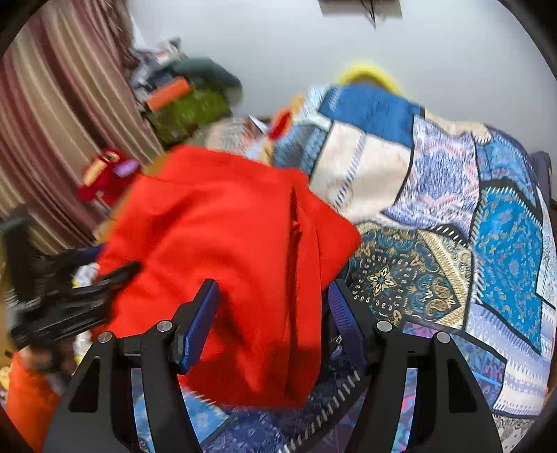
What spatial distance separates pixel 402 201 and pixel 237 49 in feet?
4.663

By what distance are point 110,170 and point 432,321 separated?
111.2cm

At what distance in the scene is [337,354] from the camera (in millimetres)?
183

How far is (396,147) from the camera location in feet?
1.072

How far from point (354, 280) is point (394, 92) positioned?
3.846 ft

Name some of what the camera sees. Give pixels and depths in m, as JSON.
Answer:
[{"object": "patchwork quilt", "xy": [435, 216], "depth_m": 0.217}]

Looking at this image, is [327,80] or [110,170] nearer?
[110,170]

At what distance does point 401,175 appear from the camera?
12.90 inches

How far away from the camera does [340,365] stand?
17.5 cm

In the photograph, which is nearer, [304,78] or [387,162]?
[387,162]

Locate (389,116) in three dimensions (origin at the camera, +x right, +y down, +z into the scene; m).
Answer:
(0.239, -0.231, 0.344)

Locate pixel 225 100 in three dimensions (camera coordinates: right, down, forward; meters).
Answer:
(-0.337, -0.943, 1.337)

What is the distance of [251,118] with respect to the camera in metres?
0.745

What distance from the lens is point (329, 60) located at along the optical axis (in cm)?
87.8

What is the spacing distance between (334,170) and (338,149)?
3.9 centimetres

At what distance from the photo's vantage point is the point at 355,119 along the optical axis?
35.1 cm

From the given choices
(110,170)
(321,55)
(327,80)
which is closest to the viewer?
(110,170)

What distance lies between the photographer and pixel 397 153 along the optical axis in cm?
32.6
